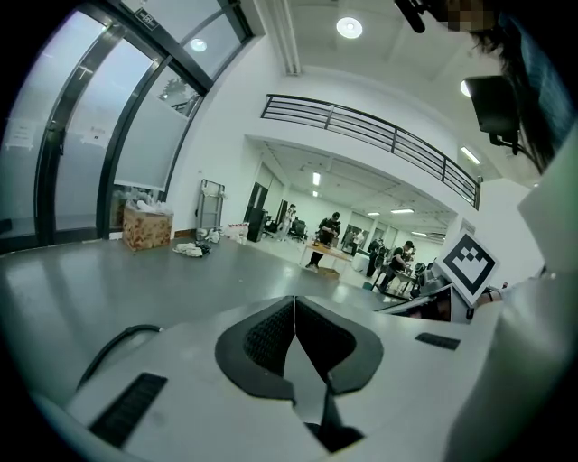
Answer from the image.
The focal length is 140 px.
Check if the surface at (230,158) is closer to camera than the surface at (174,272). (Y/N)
N
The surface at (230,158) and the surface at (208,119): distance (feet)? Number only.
3.2
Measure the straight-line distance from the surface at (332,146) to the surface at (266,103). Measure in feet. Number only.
6.7
